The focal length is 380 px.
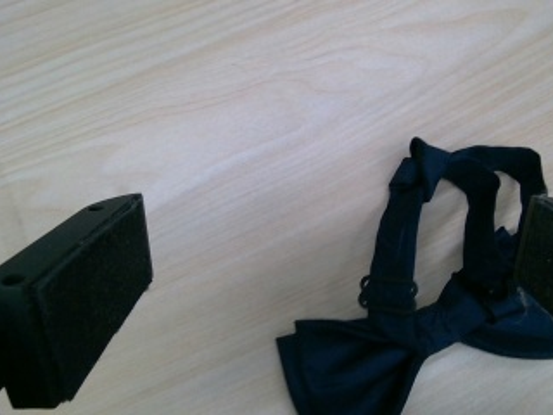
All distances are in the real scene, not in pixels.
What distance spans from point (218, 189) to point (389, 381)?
108 mm

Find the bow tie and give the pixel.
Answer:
[424,329]

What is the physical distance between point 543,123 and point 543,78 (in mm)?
23

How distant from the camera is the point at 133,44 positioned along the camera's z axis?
7.54 inches

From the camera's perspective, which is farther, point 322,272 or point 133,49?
point 133,49

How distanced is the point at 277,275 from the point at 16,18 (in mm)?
186

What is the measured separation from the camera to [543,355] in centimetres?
13.7

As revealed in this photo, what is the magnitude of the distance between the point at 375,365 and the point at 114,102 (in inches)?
6.55

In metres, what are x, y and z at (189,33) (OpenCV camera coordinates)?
(-0.043, -0.087, 0.190)

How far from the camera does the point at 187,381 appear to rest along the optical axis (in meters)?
0.157

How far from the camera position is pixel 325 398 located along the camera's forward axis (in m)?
0.143

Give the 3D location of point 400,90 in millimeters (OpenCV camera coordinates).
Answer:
(59, -56, 175)

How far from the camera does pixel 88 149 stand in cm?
18.2

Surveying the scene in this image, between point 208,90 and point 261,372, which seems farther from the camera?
point 208,90

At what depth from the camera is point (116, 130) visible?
0.600 feet

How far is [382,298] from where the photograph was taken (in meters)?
0.137

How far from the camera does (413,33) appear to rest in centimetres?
18.0
